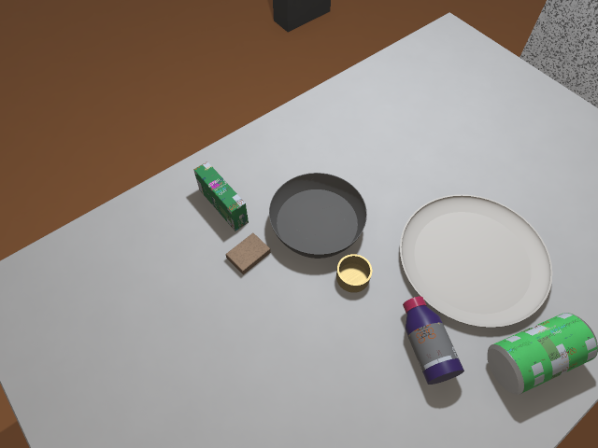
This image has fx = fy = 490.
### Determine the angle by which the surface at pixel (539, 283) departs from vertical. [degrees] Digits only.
66

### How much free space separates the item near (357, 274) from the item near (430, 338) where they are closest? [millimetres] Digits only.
58

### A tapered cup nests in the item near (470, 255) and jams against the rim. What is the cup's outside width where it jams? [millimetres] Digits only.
219

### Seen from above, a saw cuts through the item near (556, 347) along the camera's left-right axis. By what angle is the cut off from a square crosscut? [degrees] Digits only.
67

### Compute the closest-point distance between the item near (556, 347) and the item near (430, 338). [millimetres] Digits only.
42

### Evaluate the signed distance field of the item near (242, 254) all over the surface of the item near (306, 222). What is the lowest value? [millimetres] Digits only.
20

